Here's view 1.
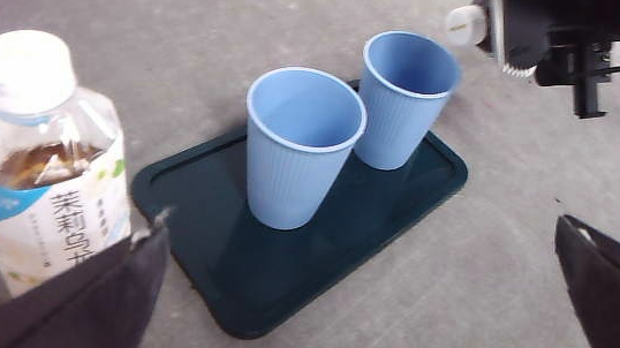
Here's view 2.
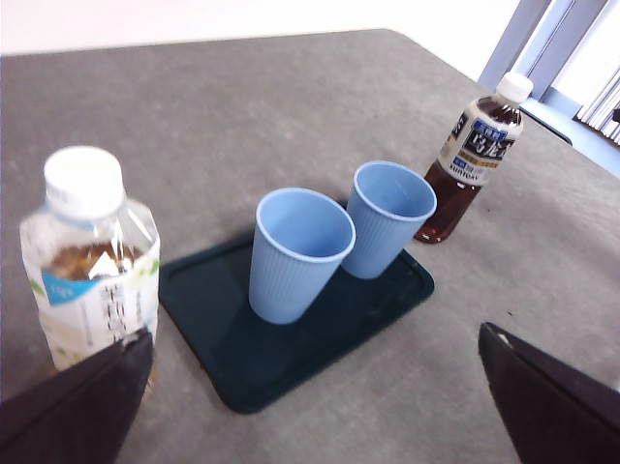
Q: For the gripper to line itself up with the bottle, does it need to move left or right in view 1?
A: left
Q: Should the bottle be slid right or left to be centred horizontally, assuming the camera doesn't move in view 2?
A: left
